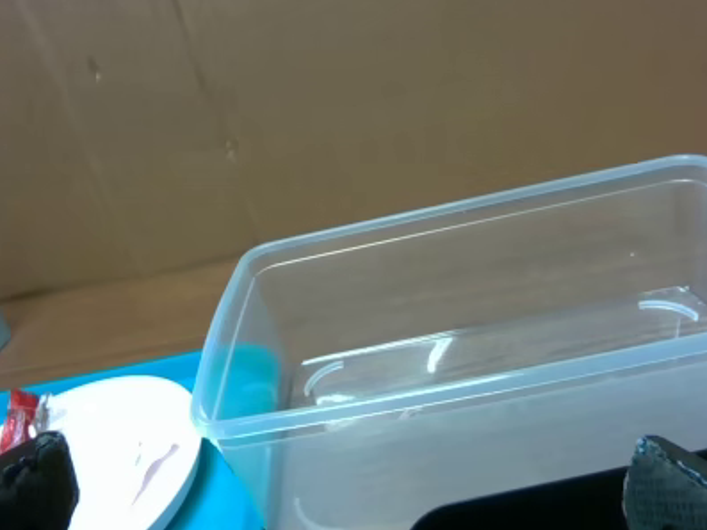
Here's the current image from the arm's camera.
Under 0.8 m from the camera, point 323,100? Reply YES or NO.
YES
Estimate the distance between the camera and point 499,454.
~0.271 m
Give me the depth of point 414,409.
~0.252 m
Where along the depth axis is point 271,251, counting from the camera?
~0.405 m
Find the depth of point 504,128.
~0.586 m
Range to point 57,207?
~0.635 m
